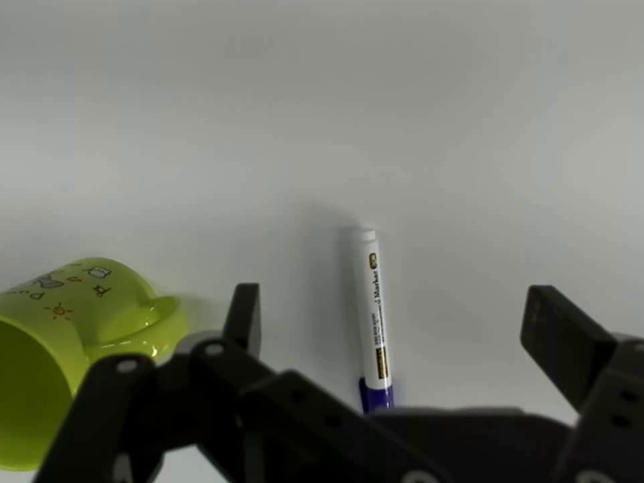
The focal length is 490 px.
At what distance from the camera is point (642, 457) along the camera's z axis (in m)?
0.077

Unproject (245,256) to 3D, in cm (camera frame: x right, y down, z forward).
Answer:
(-4.7, 0.9, 30.0)

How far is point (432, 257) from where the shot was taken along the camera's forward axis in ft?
0.938

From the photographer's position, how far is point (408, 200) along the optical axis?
0.280 meters

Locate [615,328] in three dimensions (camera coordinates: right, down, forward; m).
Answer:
(0.164, 0.049, 0.283)

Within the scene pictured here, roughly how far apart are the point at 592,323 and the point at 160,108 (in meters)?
0.245

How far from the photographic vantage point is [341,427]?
0.084 m

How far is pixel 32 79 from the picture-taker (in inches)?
11.38

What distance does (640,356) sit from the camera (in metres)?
0.116

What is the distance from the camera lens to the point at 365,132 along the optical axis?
0.273 metres

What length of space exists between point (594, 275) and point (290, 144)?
184 millimetres

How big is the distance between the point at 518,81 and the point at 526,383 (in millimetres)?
173

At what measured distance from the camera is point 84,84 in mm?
286

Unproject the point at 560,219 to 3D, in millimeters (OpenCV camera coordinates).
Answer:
(129, -12, 272)

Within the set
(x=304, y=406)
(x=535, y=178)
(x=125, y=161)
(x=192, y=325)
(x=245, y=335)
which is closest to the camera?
(x=304, y=406)

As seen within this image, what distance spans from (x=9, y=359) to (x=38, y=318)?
0.251ft

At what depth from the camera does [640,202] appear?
26.5cm

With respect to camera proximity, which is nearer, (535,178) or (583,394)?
(583,394)

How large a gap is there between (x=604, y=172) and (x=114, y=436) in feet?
0.871

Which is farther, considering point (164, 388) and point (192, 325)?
point (192, 325)

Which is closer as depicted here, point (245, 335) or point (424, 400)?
point (245, 335)

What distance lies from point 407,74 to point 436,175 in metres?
0.056

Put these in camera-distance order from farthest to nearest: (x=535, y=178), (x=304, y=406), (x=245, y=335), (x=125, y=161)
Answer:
(x=125, y=161) → (x=535, y=178) → (x=245, y=335) → (x=304, y=406)
